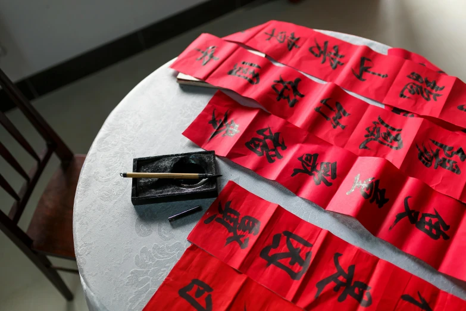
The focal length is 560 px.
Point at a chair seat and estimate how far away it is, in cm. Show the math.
Pixel: (56, 212)
Edge pixels: (47, 254), (75, 154)
Apparent size = sqrt((75 - 47)^2 + (254 - 154)^2) = 104 px
Actual size ≈ 31.5 cm
Distance = focal length * actual size / apparent size = 560 * 31.5 / 104 = 169.6 cm
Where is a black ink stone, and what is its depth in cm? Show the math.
Pixel: (174, 185)
Edge pixels: (132, 185), (216, 171)
Apparent size = sqrt((216 - 132)^2 + (185 - 171)^2) = 85 px
Actual size ≈ 20.8 cm
Distance = focal length * actual size / apparent size = 560 * 20.8 / 85 = 137.0 cm
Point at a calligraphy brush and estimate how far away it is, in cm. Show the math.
Pixel: (168, 176)
Edge pixels: (119, 174), (221, 176)
Apparent size = sqrt((221 - 119)^2 + (176 - 174)^2) = 102 px
Actual size ≈ 24.2 cm
Distance = focal length * actual size / apparent size = 560 * 24.2 / 102 = 132.9 cm
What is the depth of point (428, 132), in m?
1.44
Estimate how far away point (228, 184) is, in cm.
135.6
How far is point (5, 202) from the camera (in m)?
2.20
